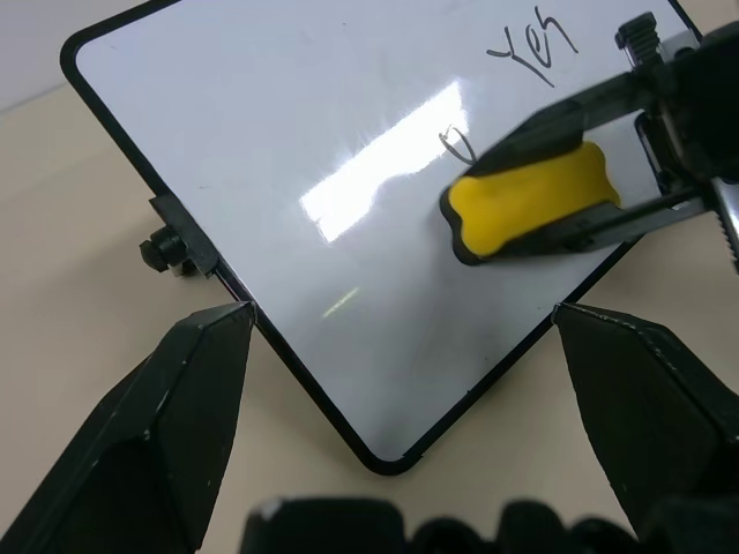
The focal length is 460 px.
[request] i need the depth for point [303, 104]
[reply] ~16.5 cm
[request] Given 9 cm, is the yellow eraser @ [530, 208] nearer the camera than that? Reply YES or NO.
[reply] NO
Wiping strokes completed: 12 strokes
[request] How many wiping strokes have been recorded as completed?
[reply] 12 strokes
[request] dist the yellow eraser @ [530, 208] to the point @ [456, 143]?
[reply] ~3.9 cm
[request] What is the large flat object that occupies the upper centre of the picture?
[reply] It is a whiteboard with a black frame.
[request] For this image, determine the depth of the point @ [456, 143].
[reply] ~18.1 cm
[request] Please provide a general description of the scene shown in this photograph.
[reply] A black-framed whiteboard with some dark handwriting lies on a beige surface. A black mechanical gripper on the right holds a yellow and black eraser against the board, and bright light is reflected in the glossy white surface. Two dark fingers are visible at the lower left and lower right of the picture.
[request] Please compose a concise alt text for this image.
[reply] A black gripper holds a yellow eraser against a whiteboard bearing dark handwriting.
